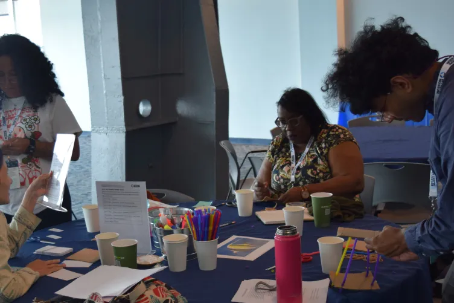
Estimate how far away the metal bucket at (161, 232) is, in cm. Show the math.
Opposite edges: (187, 208), (187, 259)
Actual span across the view ≈ 18.8 cm
Span in pixels = 259 - 208 = 51 px
Focal length ≈ 1070 px
Depth = focal length · actual span / span in pixels = 1070 · 18.8 / 51 = 394.4 cm
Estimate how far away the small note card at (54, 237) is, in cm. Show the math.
Opposite edges: (47, 235), (60, 238)
Actual span across the view ≈ 5.6 cm
Span in pixels = √((60 - 47)² + (238 - 235)²) = 13 px
Depth = focal length · actual span / span in pixels = 1070 · 5.6 / 13 = 460.9 cm
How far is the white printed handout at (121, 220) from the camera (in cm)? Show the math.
Opposite edges: (131, 181), (138, 254)
Actual span across the view ≈ 27.3 cm
Span in pixels = √((138 - 131)² + (254 - 181)²) = 73 px
Depth = focal length · actual span / span in pixels = 1070 · 27.3 / 73 = 400.2 cm
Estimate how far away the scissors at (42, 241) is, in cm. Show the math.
Opposite edges: (27, 239), (55, 243)
Actual span across the view ≈ 11.2 cm
Span in pixels = √((55 - 27)² + (243 - 239)²) = 28 px
Depth = focal length · actual span / span in pixels = 1070 · 11.2 / 28 = 428.0 cm
